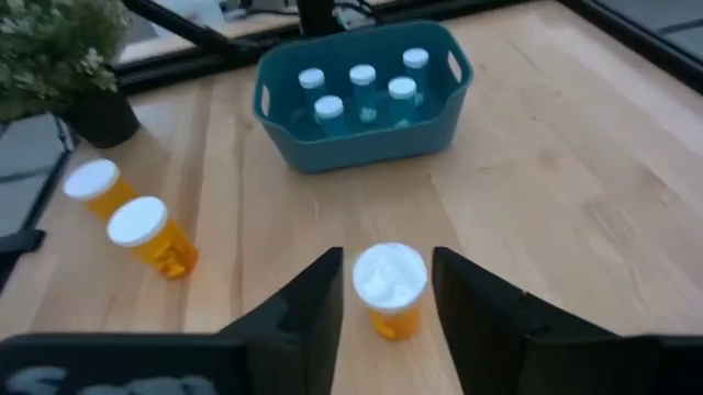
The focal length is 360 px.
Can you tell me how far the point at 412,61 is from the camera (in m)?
0.368

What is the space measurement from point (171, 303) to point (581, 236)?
0.342m

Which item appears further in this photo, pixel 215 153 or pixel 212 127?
pixel 212 127

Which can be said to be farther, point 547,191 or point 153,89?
point 153,89

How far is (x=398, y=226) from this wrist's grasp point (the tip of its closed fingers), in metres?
0.209

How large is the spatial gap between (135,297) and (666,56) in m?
0.599

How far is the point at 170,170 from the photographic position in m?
0.410

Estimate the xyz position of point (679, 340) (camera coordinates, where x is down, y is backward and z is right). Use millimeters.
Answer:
(14, -34, 32)

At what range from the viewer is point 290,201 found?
1.159ft

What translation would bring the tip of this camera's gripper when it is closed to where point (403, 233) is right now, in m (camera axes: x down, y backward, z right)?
(0.011, -0.200, 0.034)

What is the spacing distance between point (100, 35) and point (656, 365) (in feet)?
1.574

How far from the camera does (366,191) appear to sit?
0.346 meters

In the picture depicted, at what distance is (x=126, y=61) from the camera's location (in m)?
0.567

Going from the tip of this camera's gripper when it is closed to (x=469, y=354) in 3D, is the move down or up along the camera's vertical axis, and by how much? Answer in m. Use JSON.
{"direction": "down", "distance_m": 0.017}

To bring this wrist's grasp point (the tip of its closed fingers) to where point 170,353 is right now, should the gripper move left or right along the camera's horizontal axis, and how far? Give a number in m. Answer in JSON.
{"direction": "left", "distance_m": 0.029}

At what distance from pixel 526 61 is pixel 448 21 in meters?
0.157

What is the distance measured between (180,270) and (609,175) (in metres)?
0.393

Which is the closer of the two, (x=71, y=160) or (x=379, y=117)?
(x=379, y=117)

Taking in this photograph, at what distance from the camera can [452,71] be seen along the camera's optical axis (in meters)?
0.366

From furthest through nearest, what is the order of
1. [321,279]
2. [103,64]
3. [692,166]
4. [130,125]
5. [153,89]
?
[153,89] → [130,125] → [103,64] → [692,166] → [321,279]

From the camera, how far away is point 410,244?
0.991 feet

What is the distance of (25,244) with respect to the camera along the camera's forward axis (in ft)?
1.168

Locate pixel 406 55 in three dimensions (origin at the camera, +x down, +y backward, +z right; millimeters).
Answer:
(-153, -376, 57)

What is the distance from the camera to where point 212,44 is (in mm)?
507

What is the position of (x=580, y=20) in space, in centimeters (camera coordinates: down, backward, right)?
(-25.2, -49.5, 32.1)

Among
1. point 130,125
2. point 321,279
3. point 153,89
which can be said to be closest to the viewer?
point 321,279

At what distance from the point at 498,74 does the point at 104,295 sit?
48.6cm
